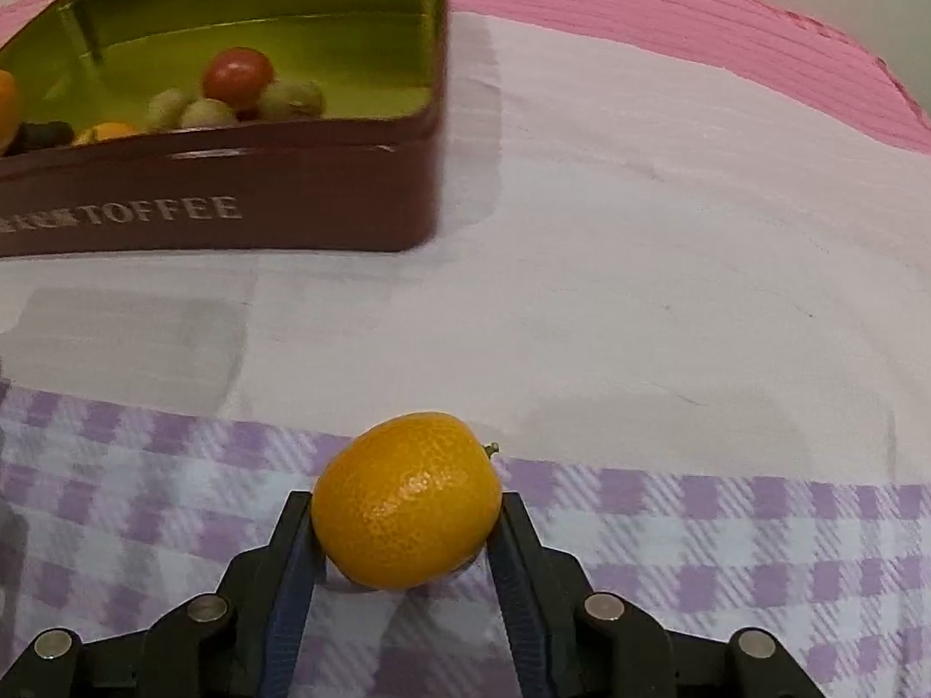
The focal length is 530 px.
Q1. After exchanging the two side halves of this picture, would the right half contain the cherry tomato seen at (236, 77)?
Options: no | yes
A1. yes

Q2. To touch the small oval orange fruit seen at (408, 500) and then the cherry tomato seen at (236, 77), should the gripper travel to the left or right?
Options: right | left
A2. left

